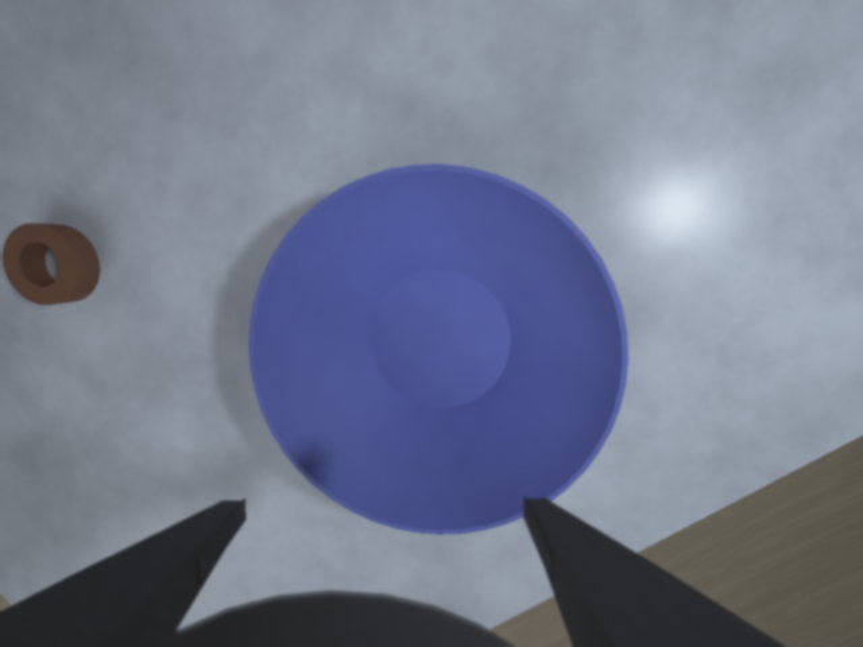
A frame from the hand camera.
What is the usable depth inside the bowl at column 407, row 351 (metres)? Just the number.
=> 0.060
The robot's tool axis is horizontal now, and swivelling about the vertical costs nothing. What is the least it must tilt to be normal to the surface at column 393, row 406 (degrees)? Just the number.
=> 47
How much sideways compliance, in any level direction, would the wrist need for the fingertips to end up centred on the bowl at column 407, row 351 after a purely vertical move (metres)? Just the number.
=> 0.012
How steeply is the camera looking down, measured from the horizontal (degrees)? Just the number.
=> 78
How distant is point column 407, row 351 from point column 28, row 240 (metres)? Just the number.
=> 0.281
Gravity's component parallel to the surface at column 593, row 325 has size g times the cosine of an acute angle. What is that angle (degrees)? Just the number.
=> 38
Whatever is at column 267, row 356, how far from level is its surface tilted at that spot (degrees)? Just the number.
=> 57
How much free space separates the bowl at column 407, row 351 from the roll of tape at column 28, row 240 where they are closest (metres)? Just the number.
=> 0.161
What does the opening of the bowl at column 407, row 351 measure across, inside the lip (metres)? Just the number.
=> 0.209
